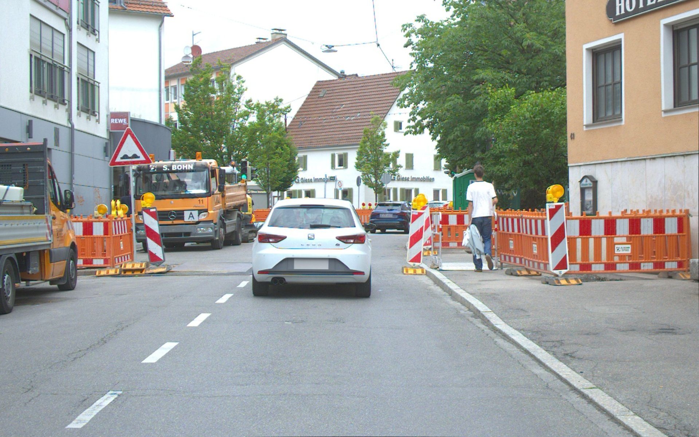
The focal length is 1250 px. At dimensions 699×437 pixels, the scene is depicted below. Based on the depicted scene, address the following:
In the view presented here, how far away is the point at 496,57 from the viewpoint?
34.5 meters

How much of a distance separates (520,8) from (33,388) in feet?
91.5

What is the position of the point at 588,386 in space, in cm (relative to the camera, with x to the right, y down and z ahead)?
(191, 136, 987)

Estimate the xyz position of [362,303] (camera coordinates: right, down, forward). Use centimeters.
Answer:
(22, 124, 1749)

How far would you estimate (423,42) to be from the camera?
3619cm

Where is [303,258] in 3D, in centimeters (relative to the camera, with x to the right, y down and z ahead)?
(-60, 61, 1711)

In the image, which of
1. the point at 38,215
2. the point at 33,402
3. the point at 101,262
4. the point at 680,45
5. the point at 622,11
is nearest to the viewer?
the point at 33,402

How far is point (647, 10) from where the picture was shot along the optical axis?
2166cm

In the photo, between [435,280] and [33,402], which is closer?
[33,402]

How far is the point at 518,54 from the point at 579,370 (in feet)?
99.8

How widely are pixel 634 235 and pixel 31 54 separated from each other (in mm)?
19992

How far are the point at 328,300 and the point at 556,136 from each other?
14.1 m

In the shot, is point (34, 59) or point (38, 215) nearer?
point (38, 215)

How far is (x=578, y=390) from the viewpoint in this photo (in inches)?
391

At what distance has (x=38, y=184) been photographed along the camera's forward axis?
60.7 ft

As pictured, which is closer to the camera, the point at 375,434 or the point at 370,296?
the point at 375,434

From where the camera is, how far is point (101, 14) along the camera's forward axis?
41.7 m

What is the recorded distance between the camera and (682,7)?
2054cm

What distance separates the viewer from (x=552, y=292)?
58.5 ft

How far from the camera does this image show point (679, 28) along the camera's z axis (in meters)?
20.8

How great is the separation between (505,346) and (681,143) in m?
9.23

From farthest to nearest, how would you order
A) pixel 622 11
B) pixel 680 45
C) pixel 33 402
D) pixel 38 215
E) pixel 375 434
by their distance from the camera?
pixel 622 11
pixel 680 45
pixel 38 215
pixel 33 402
pixel 375 434

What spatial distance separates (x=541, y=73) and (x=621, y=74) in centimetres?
1339
